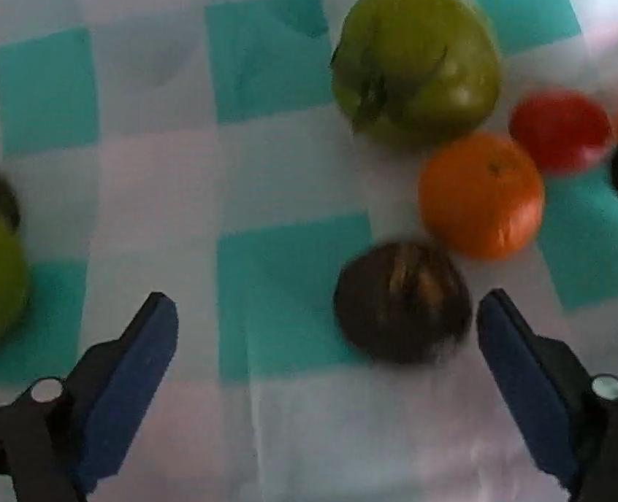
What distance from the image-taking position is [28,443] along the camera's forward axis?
6.1 centimetres

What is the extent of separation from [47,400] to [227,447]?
6.9 centimetres

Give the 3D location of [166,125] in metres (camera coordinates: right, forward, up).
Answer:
(-0.063, 0.185, 0.054)

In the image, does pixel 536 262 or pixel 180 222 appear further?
pixel 180 222

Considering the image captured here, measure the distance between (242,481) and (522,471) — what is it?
0.081 meters

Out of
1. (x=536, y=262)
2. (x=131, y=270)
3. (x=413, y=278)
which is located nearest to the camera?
(x=413, y=278)

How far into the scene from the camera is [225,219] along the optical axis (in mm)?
166

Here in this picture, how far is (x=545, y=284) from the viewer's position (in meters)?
0.133

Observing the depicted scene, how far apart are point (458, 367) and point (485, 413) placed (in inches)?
0.66

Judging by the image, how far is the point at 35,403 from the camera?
70mm

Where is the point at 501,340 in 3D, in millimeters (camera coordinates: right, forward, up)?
(44, 96, -22)

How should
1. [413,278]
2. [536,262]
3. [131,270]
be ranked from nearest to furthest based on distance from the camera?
1. [413,278]
2. [536,262]
3. [131,270]

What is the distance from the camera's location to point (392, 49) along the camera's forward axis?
121 millimetres

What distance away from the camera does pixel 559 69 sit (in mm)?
146

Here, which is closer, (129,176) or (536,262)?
(536,262)

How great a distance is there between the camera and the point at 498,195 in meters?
0.121

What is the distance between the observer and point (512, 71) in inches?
6.20

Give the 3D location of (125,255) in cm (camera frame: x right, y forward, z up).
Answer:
(-7.1, 16.5, -0.4)

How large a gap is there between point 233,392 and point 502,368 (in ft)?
0.263

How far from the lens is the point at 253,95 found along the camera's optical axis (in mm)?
185

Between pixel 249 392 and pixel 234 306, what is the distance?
0.030 m

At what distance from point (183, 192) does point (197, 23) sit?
2.90 inches

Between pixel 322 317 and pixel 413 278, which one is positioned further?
pixel 322 317
